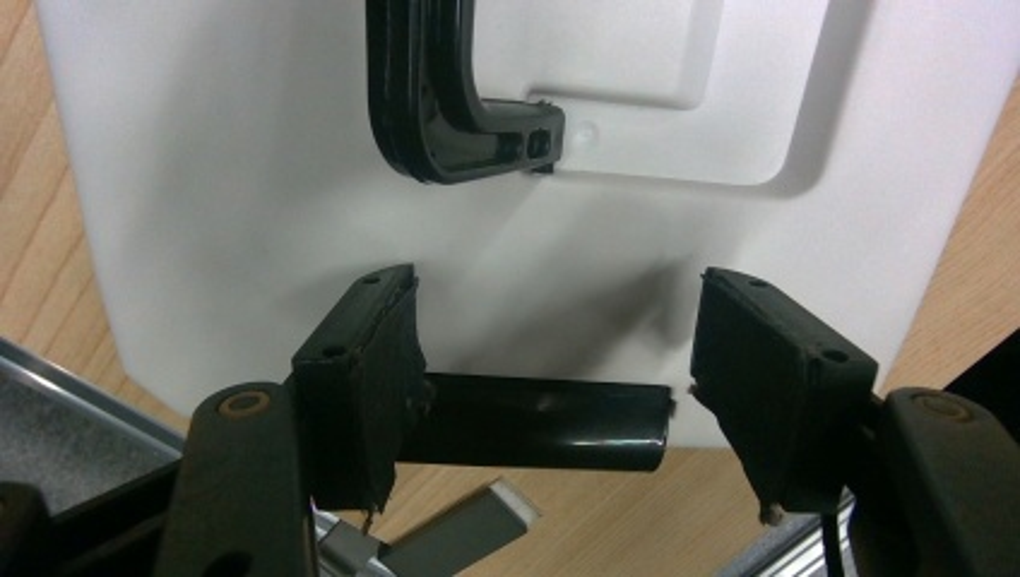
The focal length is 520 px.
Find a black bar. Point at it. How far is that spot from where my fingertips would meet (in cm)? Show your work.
Where the fingertips would meet: at (554, 323), depth ≈ 11.4 cm
Black bar: at (542, 426), depth ≈ 11.7 cm
Ahead = object depth − fingertip depth = 11.7 − 11.4 = 0.3 cm
Right of the fingertips ≈ -0.2 cm
Down from the fingertips ≈ 2.3 cm
Distance = √(ahead² + right² + down²) = √(0.3² + (-0.2)² + 2.3²) = 2.3 cm
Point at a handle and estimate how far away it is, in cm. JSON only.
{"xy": [446, 109], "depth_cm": 6.4}
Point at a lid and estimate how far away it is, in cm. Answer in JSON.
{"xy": [241, 181], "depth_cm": 9.9}
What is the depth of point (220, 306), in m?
0.11
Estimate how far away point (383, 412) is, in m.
0.08
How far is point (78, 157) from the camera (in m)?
0.10
